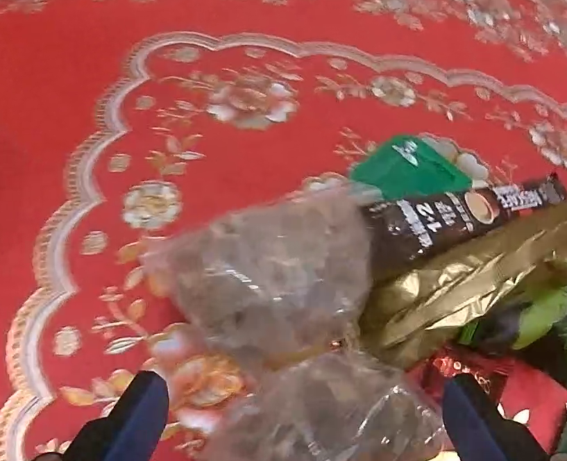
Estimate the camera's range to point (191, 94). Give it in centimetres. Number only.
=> 22.5
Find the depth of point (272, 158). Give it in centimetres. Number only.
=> 20.4
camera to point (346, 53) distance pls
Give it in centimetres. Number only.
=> 25.8
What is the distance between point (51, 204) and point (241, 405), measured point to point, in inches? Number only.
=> 5.1
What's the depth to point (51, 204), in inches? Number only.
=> 7.2
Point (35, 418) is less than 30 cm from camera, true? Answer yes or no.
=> yes
